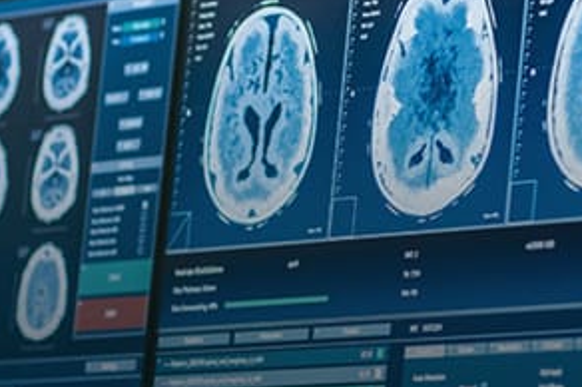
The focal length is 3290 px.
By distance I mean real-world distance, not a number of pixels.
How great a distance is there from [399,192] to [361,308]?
0.22 ft

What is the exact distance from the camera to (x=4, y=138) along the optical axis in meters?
2.06

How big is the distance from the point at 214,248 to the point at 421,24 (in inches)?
7.2

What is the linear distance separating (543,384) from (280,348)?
200mm

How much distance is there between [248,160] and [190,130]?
0.19 ft

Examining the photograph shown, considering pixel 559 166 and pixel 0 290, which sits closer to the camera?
pixel 559 166

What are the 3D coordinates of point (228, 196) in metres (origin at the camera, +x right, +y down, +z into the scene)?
(-0.04, 0.00, 1.90)

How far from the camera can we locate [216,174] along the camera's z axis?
6.28 ft

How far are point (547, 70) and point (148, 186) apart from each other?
0.31 meters

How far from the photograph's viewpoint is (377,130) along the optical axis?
1.83 m

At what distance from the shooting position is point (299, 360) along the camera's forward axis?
1818 mm

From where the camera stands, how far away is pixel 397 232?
5.87ft

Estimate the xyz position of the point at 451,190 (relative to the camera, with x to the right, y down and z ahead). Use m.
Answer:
(0.09, 0.00, 1.77)

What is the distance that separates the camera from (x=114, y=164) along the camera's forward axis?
1.98 metres

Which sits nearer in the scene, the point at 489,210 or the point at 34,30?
the point at 489,210

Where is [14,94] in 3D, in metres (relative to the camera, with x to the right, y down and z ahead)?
(-0.17, -0.06, 2.07)

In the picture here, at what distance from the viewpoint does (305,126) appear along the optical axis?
73.6 inches

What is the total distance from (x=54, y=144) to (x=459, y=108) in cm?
34

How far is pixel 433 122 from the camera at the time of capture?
5.89 ft

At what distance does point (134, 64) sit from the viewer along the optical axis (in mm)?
1990
